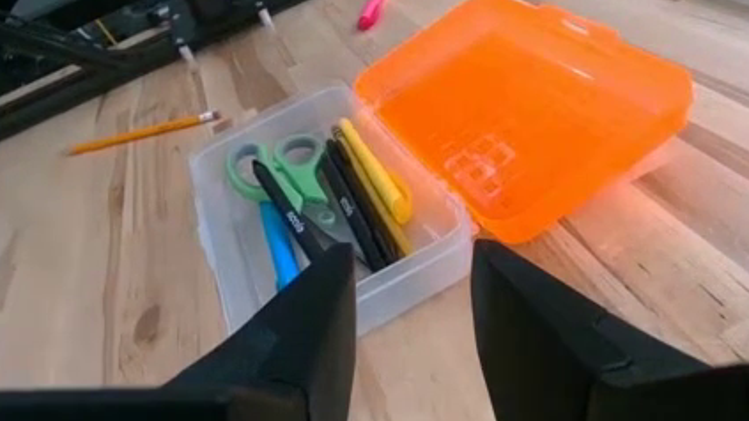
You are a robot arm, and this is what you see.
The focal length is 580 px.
1. To push the yellow pen @ column 399, row 206 toward the blue pen @ column 284, row 259, should I put my hand on the left or right side of the yellow pen @ column 399, row 206, as seen from the camera?
right
2. If the lid @ column 519, row 99 is dragged toward the yellow pen @ column 399, row 206, which side of the lid @ column 519, row 99 trails, right or left?
right
3. If a tag for the gripper must sit beside it facing away from the lid @ column 519, row 99, should it go on the gripper's left or right side?
left
4. Suppose the wrist-camera picture is spun 180 degrees. Of the lid @ column 519, row 99 or the yellow pen @ column 399, row 206, which ends up closer to the image's bottom?
the lid
